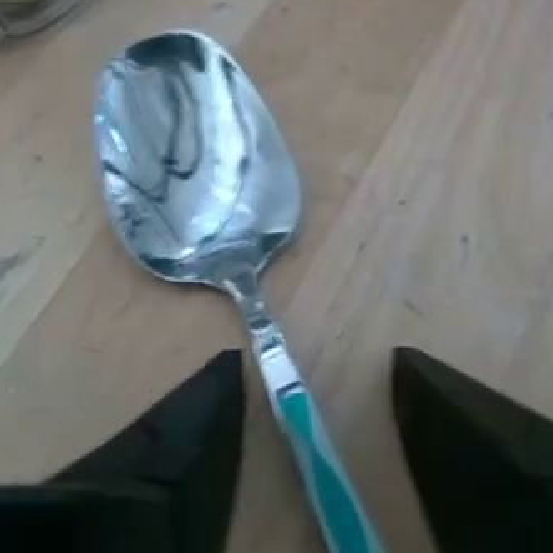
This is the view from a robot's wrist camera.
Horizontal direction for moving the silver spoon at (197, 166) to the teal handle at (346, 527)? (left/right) Right.
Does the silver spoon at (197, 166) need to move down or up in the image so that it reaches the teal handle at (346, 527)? Down.
